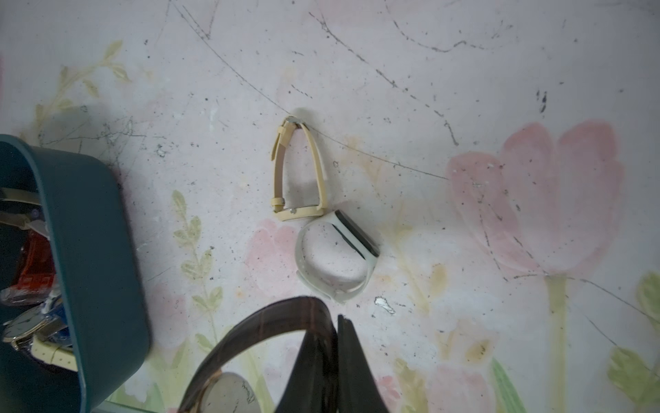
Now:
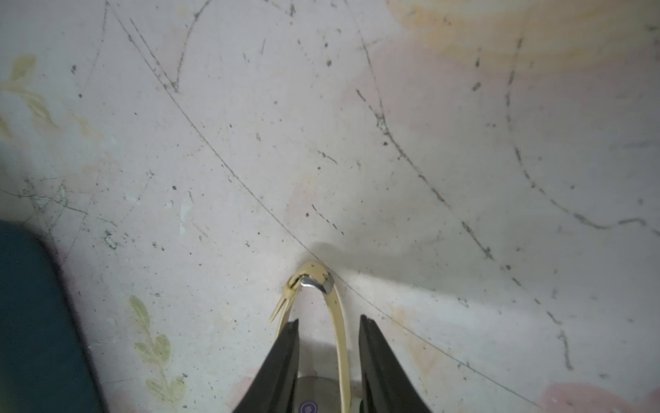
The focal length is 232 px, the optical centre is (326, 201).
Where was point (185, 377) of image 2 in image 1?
[212, 249]
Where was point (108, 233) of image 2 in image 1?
[160, 146]
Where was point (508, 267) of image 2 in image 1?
[406, 89]
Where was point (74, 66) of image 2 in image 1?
[146, 40]
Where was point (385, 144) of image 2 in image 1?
[327, 37]
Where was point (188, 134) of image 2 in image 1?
[216, 62]
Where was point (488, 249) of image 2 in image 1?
[393, 81]
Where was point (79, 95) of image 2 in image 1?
[148, 57]
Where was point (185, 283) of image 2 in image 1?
[212, 167]
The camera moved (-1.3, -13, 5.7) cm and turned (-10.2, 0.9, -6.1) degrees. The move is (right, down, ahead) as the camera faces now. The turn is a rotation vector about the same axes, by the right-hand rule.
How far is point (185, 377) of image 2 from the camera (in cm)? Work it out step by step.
In image 1: (212, 249)
Lens distortion: small, but non-square pixels can throw off triangulation
Estimated depth ≈ 16.9 cm
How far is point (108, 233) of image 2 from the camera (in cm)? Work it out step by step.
In image 1: (160, 146)
Lens distortion: small
Without the rotation = (160, 146) rotated by (10.2, -0.9, 6.1) degrees = (152, 79)
Shift in y = 79 - 233 = -154 px
Pixels from centre = 79 - 201 = -122 px
Depth = (focal length * move down - pixels from centre * move ahead) / shift = (232 * (-13) - (-122) * 5.7) / (-154) = (-3016 - (-695.4)) / (-154) = -2320.6 / (-154) = 15.1 cm
